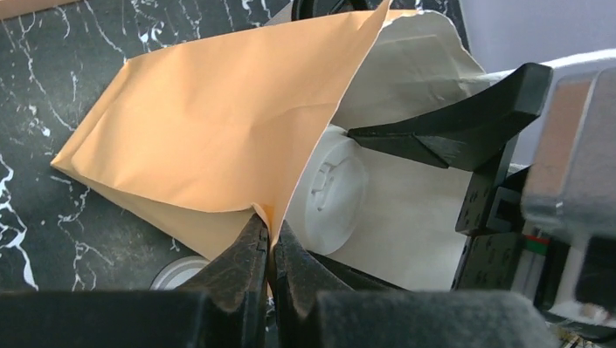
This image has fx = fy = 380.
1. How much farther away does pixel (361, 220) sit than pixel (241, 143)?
0.104 metres.
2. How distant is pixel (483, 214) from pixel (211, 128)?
0.139 metres.
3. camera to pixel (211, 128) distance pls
0.189 metres.
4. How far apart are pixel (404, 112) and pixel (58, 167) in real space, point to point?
0.286 metres.
